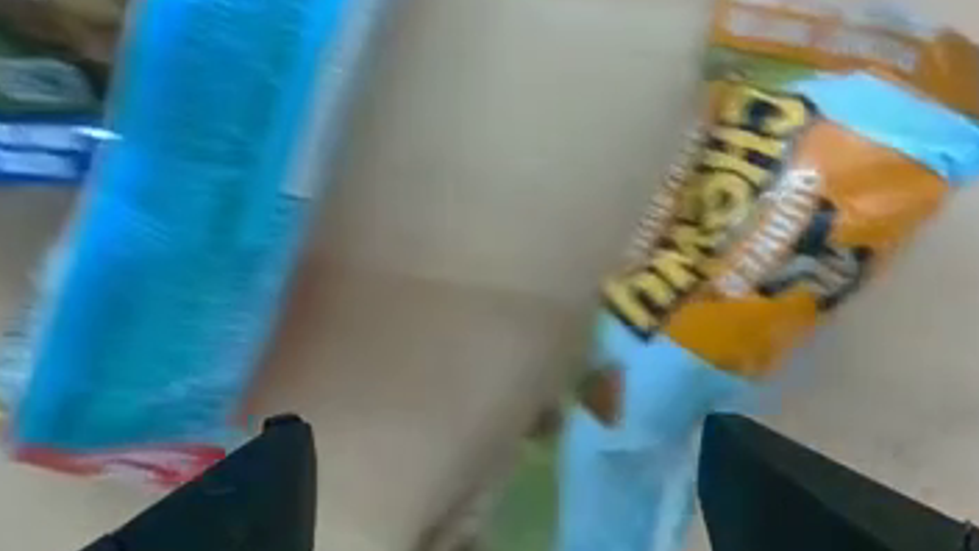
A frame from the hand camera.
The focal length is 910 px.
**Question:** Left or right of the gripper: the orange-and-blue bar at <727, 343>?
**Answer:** Should be right.

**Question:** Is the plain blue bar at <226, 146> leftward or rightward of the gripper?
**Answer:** It's left for the plain blue bar at <226, 146>.

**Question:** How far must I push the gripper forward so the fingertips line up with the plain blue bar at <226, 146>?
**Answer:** Looks like 0.8 in.

